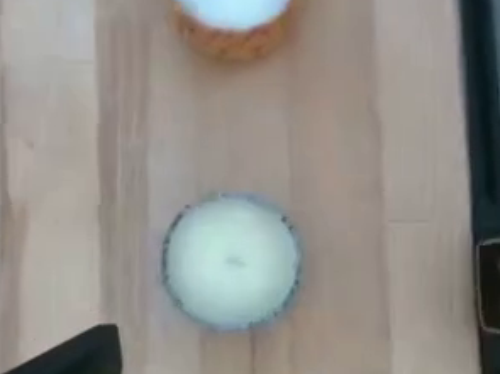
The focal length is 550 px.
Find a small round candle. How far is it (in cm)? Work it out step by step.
Pixel: (231, 253)
Edges: (163, 262), (299, 262)
Apparent span = 299 − 163 = 136 px
Real span ≈ 6.0 cm
Distance = focal length × real span / apparent span = 550 × 6.0 / 136 = 24.3 cm
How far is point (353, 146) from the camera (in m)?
0.274
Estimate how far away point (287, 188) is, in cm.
27.0
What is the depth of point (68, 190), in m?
0.263
